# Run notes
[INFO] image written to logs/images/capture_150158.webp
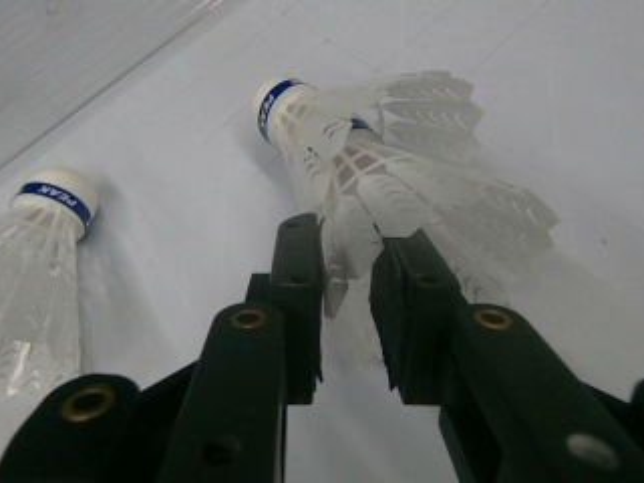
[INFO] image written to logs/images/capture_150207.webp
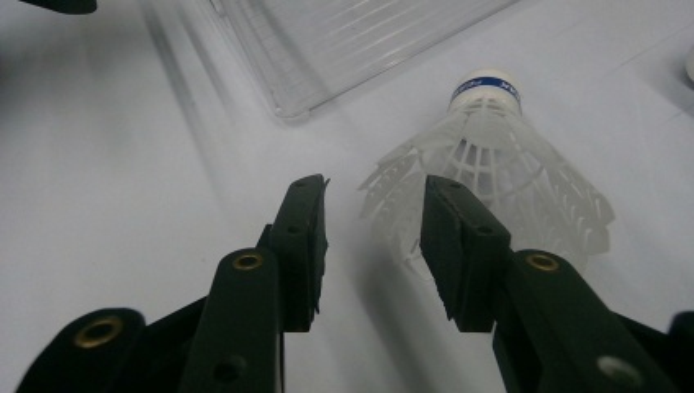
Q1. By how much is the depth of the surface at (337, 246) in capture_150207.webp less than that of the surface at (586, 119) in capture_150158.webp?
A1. 2.6 cm

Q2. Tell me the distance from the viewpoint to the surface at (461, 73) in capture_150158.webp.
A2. 17.9 cm

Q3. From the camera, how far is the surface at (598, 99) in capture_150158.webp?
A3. 16.5 cm

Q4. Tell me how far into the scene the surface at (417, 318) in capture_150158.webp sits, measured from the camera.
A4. 7.7 cm

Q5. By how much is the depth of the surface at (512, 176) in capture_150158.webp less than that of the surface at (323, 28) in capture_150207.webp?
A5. 3.6 cm

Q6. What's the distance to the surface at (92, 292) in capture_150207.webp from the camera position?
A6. 14.3 cm

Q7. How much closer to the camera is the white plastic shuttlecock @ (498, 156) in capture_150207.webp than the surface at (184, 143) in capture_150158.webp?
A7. 6.6 cm

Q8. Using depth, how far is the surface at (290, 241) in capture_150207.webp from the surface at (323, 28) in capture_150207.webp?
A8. 15.5 cm

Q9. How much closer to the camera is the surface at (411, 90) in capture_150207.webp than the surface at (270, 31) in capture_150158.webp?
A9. 4.0 cm

